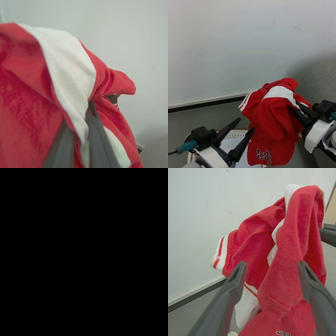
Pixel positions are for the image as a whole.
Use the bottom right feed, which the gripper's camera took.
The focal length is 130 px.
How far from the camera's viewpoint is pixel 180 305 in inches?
25.26

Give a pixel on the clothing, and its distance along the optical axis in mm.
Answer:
(284, 241), 114 mm

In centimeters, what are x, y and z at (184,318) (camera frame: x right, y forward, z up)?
(-31.8, 62.7, -31.5)

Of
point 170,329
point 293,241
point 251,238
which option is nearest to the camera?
point 293,241

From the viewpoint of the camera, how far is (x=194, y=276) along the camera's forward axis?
0.630 meters

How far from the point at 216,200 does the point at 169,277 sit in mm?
368

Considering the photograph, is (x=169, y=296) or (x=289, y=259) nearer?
(x=289, y=259)

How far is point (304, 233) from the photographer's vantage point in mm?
116

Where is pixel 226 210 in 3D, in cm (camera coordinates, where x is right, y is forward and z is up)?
(-11.2, 60.1, 19.0)

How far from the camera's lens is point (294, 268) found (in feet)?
0.371

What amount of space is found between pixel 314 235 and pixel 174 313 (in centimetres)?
73.9

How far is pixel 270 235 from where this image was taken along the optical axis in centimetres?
14.8

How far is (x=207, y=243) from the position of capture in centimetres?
60.4

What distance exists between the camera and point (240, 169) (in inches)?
22.06

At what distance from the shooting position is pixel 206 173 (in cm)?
47.9

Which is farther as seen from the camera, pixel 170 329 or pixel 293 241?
pixel 170 329

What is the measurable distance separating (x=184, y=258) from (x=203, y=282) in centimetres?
18.4

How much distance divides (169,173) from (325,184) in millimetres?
1370
